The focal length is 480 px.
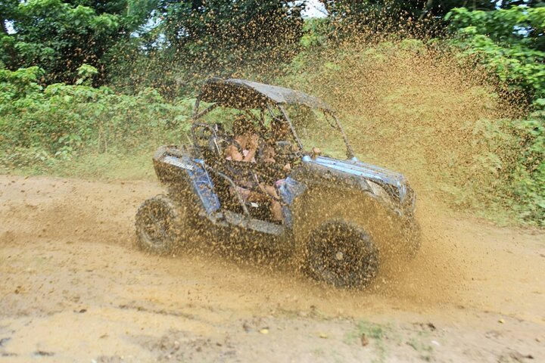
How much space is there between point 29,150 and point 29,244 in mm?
5958

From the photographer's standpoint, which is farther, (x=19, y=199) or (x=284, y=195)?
(x=19, y=199)

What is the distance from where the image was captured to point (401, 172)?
8.73 meters

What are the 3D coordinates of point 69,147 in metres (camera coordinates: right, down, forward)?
(-4.79, -0.81, 11.21)

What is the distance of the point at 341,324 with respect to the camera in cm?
381

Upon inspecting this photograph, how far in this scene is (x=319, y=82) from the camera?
11.2 m

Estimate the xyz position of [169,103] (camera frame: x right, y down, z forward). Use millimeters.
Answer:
(-2920, -2230, 13539)

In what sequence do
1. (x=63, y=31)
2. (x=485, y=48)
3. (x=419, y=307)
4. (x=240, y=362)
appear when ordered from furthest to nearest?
(x=63, y=31) → (x=485, y=48) → (x=419, y=307) → (x=240, y=362)

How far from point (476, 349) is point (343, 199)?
67.8 inches

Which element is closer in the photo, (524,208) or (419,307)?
(419,307)

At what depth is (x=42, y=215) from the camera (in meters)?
6.96

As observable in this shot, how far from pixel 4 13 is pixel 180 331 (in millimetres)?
15023

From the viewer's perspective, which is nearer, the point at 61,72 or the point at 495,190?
the point at 495,190

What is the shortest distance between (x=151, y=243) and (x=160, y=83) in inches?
402

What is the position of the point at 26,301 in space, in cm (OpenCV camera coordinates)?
(-208, 101, 402)

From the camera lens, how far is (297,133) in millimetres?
5262

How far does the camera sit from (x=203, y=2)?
13.7 m

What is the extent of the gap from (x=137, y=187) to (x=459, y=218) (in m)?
5.92

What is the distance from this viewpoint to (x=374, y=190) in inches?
175

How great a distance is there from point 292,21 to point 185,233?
31.3ft

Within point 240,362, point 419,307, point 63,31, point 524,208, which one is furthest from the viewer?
point 63,31

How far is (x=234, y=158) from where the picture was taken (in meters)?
5.44

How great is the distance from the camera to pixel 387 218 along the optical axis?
14.3 feet
